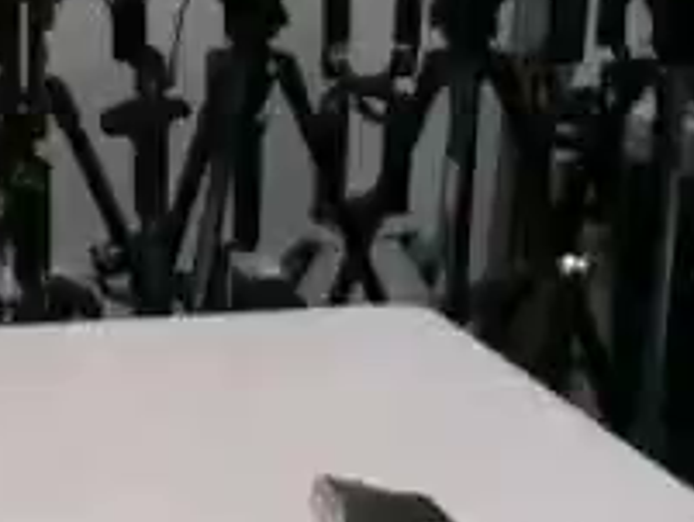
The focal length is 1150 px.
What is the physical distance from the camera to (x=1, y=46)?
1181 mm

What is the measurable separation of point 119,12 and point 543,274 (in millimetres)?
533

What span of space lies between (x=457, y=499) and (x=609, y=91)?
1.056 meters

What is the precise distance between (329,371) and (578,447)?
142 millimetres

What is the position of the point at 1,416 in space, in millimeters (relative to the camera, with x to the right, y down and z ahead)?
(-173, 78, 556)

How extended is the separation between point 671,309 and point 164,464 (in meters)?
1.043

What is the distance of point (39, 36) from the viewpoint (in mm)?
1095

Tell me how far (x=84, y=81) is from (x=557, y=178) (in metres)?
0.669

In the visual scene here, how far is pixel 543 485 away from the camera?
1.744ft

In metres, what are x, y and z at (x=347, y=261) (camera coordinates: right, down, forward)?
(-0.007, 0.000, 1.436)

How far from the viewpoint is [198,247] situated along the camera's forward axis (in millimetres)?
1293

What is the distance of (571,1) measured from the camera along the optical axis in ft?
4.167

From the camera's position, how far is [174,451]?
536 millimetres

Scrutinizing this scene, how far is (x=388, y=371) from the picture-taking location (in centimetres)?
65.7

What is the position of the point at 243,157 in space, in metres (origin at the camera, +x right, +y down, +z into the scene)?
(-0.122, -0.118, 1.325)

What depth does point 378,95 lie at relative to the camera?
148.9cm

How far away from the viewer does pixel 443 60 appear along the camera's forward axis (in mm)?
1406
